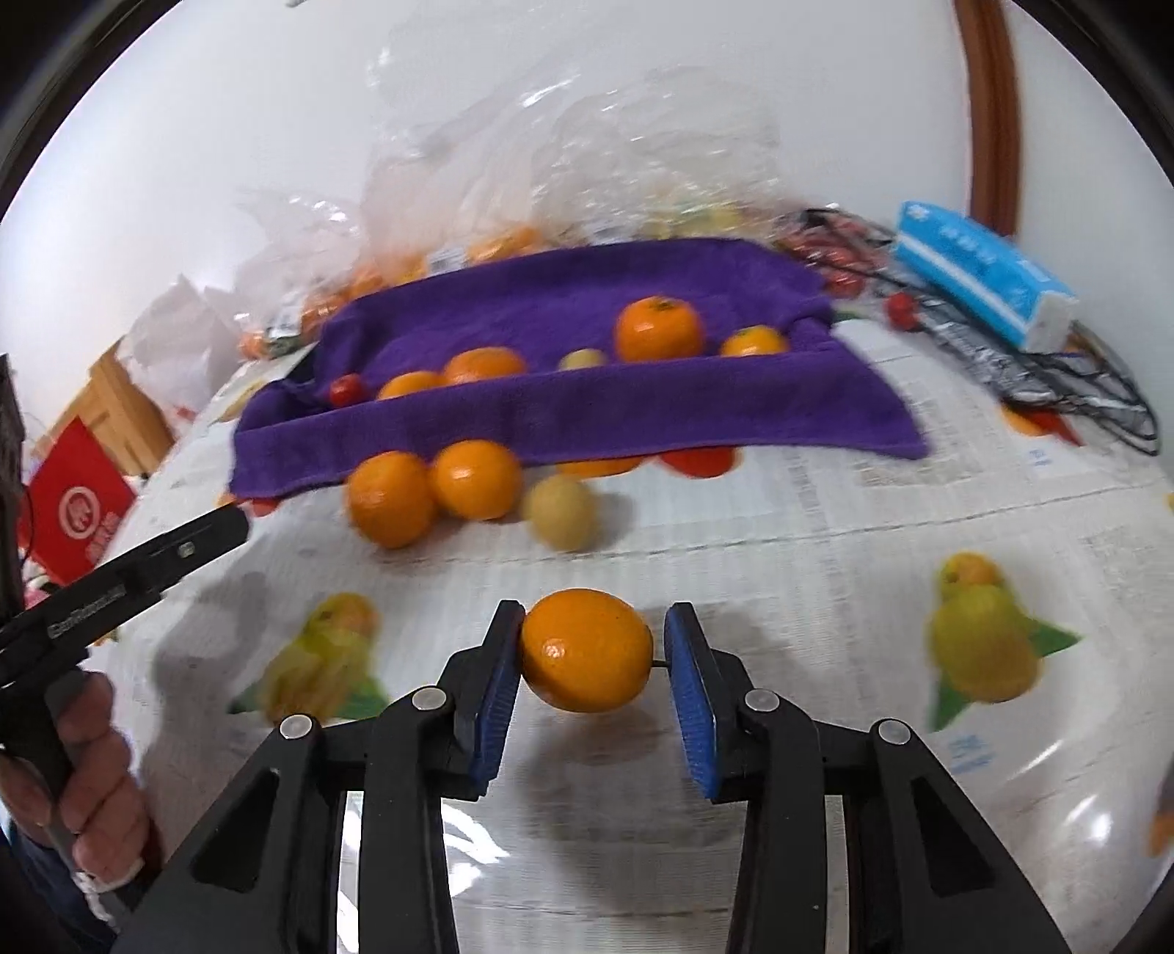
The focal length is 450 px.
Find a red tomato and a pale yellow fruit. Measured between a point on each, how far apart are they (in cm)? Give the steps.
Red tomato: pixel (346, 388), depth: about 24.9 cm
Pale yellow fruit: pixel (561, 511), depth: about 15.3 cm
Offset in the image plane: about 16.4 cm
Depth offset = 24.9 - 15.3 = 9.6 cm
Total distance = sqrt(offset in the image plane^2 + depth offset^2) = sqrt(16.4^2 + 9.6^2) = 19.0 cm
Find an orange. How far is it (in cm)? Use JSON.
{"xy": [587, 648], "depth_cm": 9.8}
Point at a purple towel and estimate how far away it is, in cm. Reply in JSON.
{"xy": [587, 420], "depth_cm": 18.7}
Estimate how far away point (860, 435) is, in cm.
17.5
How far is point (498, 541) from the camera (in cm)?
17.4
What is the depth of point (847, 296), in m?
0.284
